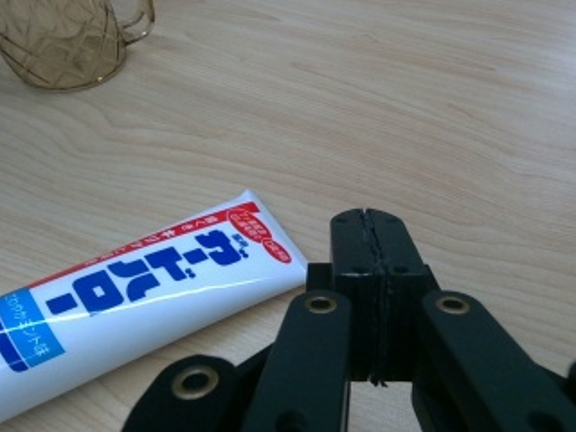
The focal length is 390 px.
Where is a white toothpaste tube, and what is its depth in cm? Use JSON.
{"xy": [65, 328], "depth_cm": 13.2}
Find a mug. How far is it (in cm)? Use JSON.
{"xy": [62, 40], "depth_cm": 23.1}
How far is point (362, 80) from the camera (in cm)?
27.8
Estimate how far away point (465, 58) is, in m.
0.301
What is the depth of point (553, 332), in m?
0.173
